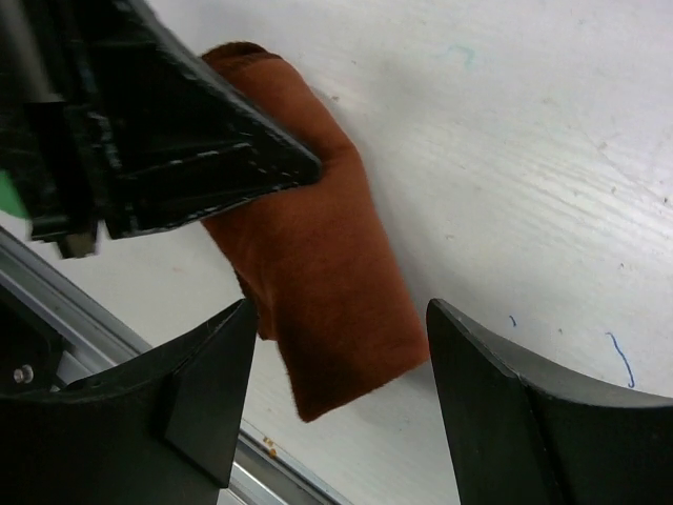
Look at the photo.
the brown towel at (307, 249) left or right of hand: left
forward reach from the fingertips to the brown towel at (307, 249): 29 mm
